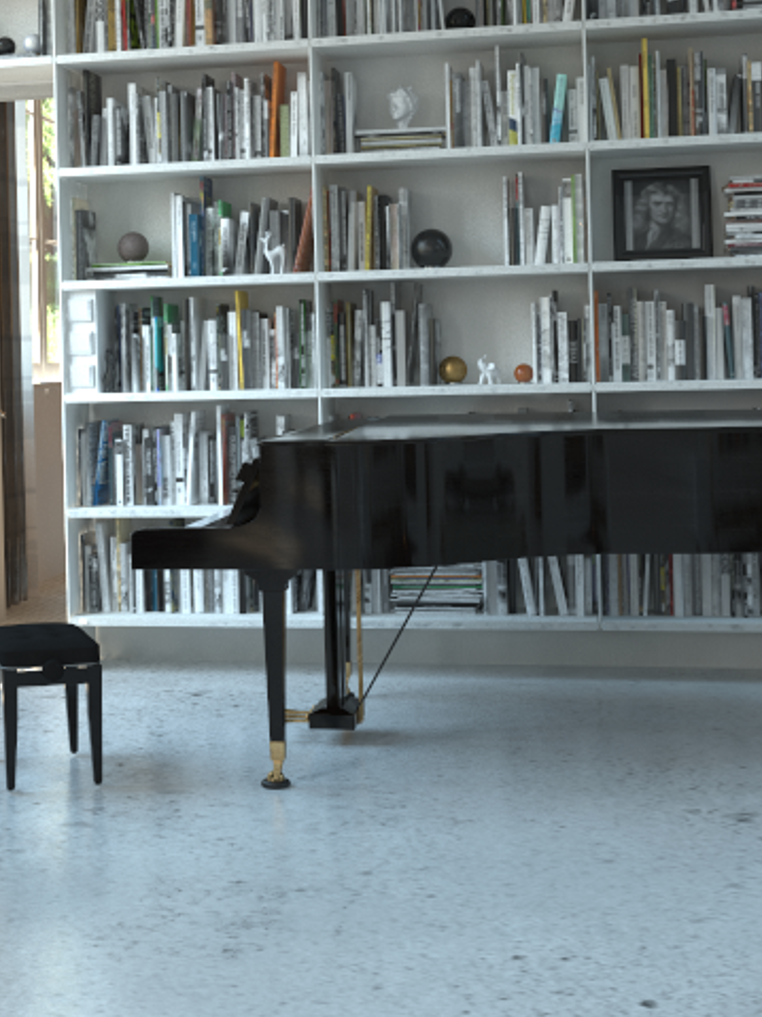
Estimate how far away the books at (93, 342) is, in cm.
626.6
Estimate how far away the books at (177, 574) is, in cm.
622.9
